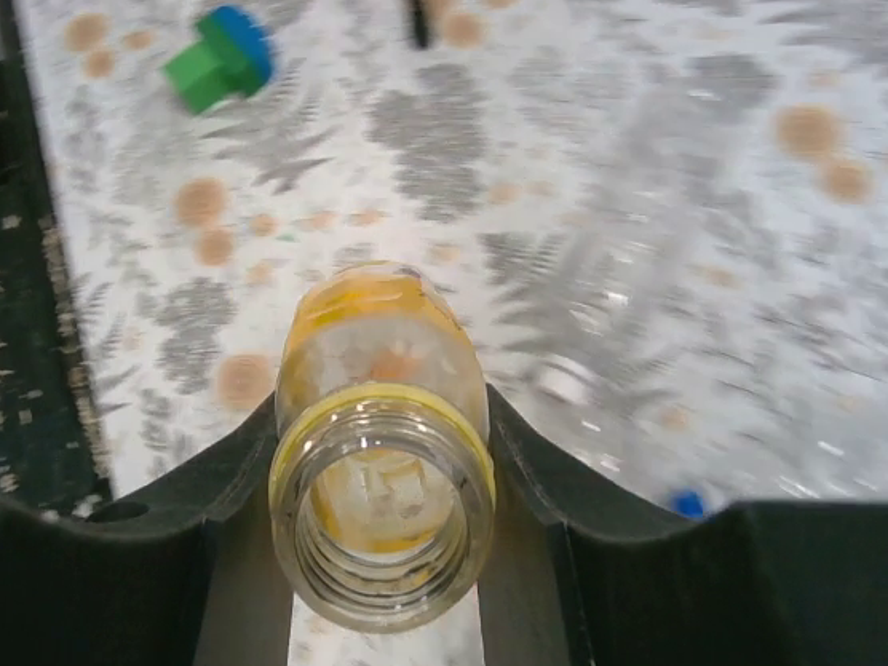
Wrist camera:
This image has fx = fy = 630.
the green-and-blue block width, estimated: 8 cm
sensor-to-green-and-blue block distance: 47 cm
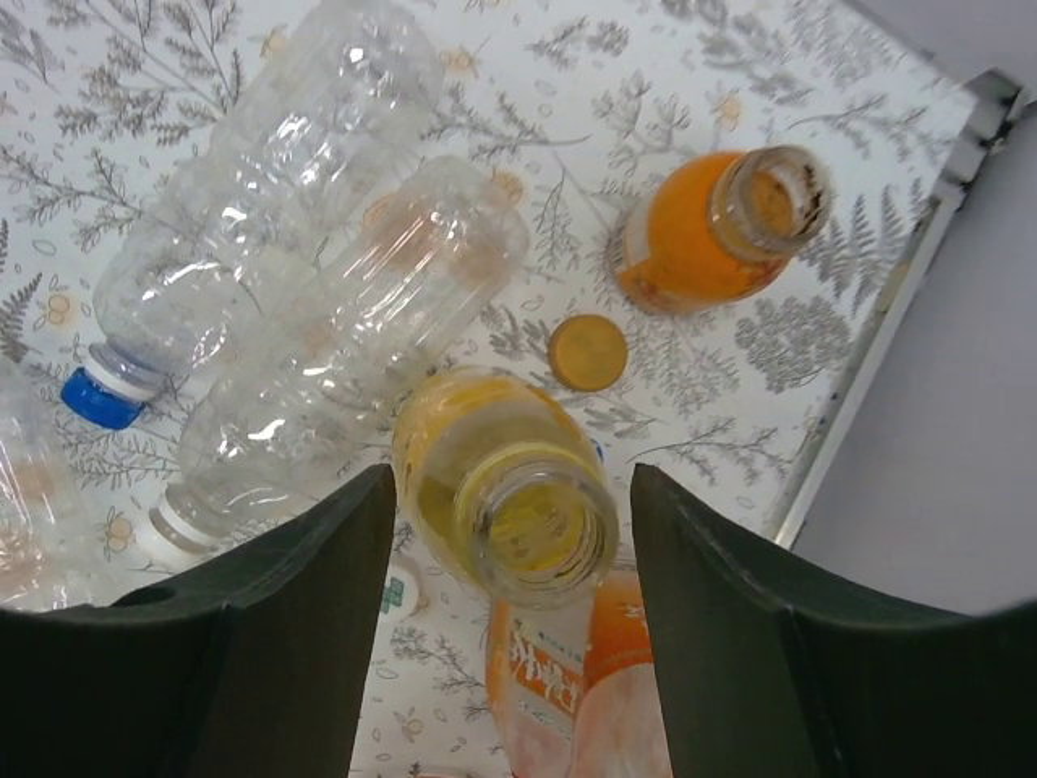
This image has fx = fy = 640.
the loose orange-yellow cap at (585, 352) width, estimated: 4 cm
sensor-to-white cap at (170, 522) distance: 26 cm
